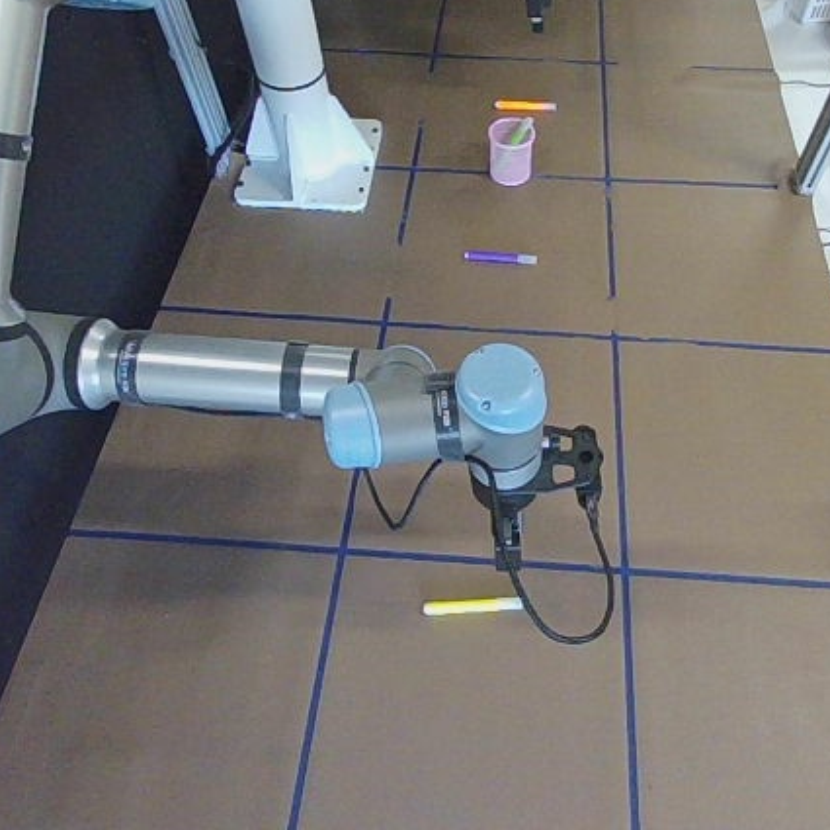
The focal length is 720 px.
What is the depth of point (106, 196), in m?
1.232
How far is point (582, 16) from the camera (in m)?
1.806
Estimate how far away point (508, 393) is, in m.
0.596
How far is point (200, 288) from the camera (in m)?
1.299
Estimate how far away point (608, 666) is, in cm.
93.6
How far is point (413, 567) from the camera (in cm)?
101.0
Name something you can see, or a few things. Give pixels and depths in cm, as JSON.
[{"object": "green highlighter pen", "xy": [524, 127], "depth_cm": 142.5}, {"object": "orange highlighter pen", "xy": [502, 104], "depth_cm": 160.0}, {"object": "pink mesh pen holder", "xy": [510, 149], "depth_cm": 138.0}, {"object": "purple highlighter pen", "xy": [520, 258], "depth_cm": 134.0}]
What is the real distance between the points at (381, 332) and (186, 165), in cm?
66.0
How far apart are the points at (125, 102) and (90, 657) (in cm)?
90.8
